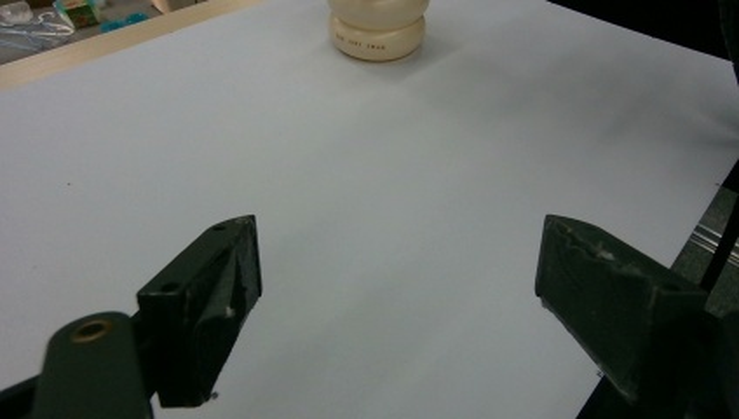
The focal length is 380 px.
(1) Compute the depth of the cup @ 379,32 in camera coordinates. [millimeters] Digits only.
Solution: 361
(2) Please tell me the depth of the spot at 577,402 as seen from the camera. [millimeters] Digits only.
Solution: 193
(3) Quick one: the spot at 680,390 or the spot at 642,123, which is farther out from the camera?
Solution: spot at 642,123
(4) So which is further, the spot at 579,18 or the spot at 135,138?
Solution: spot at 579,18
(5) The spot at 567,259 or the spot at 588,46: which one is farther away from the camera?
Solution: spot at 588,46
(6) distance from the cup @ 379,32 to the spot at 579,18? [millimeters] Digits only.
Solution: 289
